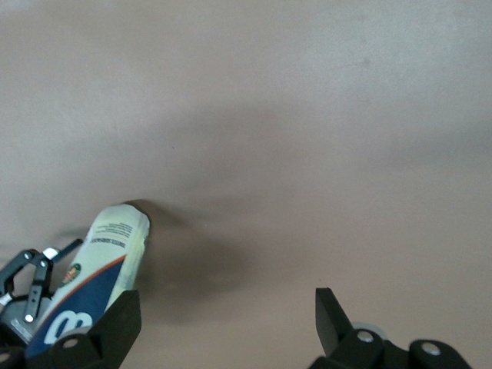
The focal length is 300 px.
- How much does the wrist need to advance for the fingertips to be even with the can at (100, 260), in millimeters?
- Approximately 144 millimeters.
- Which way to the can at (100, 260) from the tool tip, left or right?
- Looks like left.
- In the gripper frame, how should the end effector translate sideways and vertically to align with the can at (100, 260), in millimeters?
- The gripper should go 142 millimeters left and 36 millimeters down.
